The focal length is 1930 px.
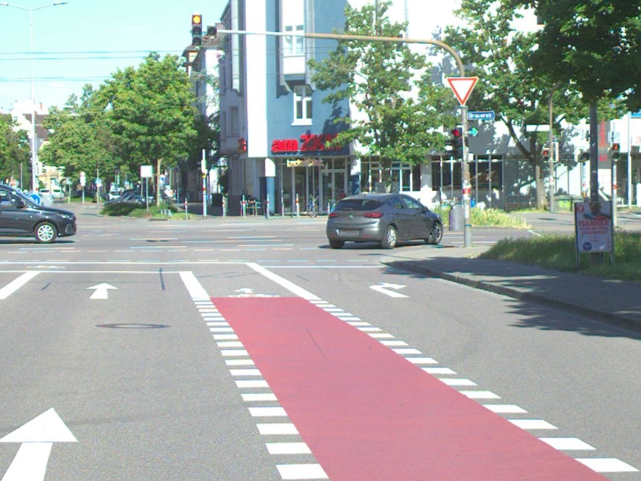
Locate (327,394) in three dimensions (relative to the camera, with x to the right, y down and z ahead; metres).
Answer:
(0.06, 1.22, 15.43)

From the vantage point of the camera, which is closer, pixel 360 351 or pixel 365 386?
pixel 365 386

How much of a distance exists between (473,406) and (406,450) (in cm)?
272

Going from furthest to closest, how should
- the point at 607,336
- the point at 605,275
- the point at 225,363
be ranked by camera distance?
the point at 605,275 > the point at 607,336 > the point at 225,363

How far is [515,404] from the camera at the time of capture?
14782 mm

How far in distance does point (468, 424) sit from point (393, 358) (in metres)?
5.39

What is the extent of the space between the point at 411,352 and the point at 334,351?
0.78 m

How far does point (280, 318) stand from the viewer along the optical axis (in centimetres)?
2490

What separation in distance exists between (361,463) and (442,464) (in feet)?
1.58

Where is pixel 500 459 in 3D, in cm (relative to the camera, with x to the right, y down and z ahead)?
(108, 130, 1153)

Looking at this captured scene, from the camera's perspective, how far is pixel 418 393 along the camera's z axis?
1553 centimetres

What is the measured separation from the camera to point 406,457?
11.7 metres

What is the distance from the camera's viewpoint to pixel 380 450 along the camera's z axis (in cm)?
1203

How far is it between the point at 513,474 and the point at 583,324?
43.7 feet

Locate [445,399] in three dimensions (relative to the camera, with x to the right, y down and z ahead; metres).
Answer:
(0.97, 1.24, 15.06)

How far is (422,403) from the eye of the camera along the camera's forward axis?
1470 cm

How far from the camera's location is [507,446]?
39.9 feet

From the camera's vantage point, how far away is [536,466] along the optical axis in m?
11.3

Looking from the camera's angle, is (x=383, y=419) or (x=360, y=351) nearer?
(x=383, y=419)

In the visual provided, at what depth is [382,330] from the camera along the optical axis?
74.3 feet

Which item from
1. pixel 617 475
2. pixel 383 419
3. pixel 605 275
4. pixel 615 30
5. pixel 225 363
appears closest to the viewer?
pixel 617 475

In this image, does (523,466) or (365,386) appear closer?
(523,466)

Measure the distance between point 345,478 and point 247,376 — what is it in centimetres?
598
